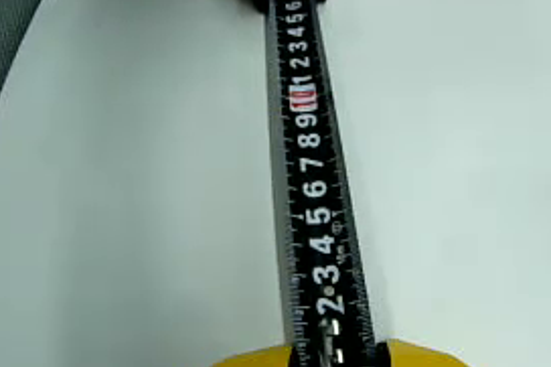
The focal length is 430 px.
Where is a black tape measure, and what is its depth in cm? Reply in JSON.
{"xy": [331, 327], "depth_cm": 11.9}
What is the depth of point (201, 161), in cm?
16.7
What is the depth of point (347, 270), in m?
0.130
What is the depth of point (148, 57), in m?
0.203
